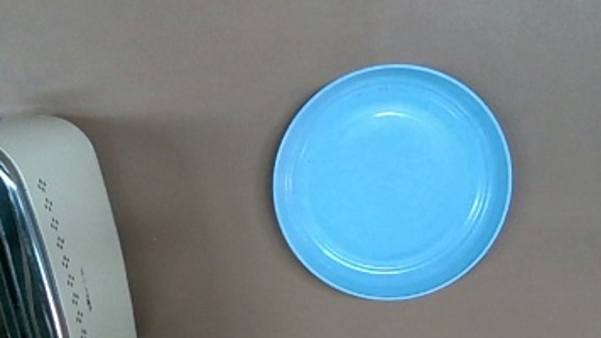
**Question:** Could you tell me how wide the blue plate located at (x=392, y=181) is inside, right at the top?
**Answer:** 18.6 centimetres

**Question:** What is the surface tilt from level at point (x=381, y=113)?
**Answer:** 6°

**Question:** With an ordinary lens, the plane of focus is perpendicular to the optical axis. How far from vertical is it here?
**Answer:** 82°

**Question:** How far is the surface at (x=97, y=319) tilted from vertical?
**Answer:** 1°

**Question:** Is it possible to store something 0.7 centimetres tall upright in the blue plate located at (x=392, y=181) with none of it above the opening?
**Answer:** yes

